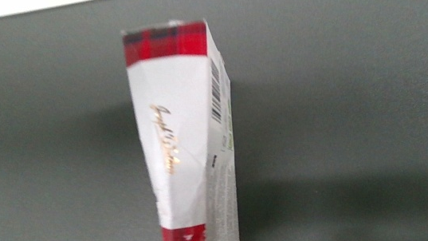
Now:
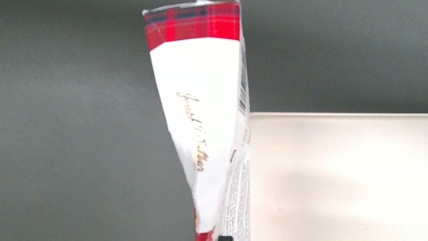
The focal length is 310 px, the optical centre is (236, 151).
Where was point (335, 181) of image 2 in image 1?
out of view
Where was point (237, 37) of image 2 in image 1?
moved
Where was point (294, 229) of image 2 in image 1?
out of view
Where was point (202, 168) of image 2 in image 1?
moved
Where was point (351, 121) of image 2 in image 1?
out of view
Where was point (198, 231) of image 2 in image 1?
moved
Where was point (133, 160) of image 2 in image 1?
out of view
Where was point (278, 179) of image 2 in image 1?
out of view
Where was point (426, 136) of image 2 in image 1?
out of view
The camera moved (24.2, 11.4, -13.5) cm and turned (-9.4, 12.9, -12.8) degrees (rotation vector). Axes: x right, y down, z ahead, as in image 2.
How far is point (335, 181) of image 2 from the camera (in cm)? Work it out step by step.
Match in image 1: out of view, so can't triangulate
Depth ≈ 41.6 cm
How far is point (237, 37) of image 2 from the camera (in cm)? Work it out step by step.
Match in image 1: it moved, so can't triangulate
Depth ≈ 12.5 cm
